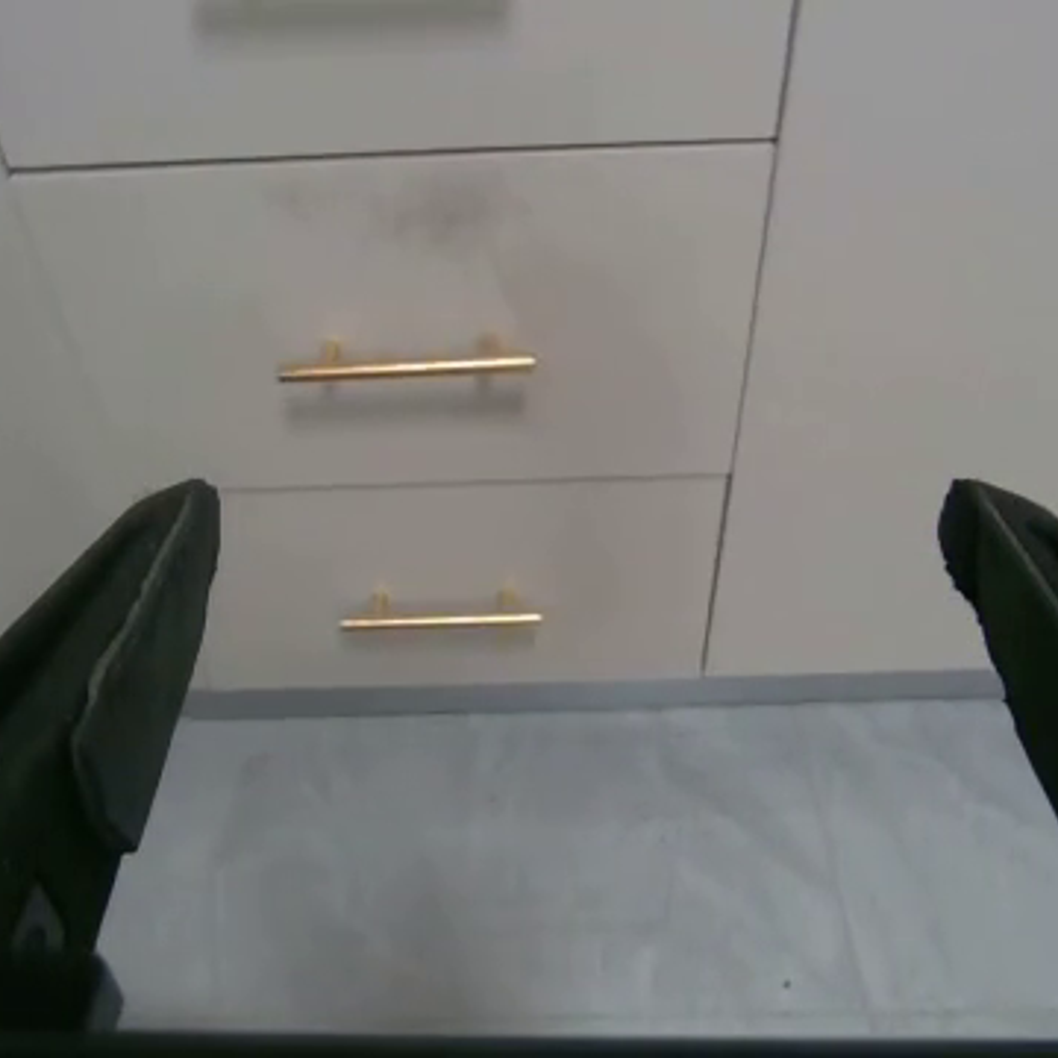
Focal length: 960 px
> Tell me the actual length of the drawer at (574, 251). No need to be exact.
387 millimetres
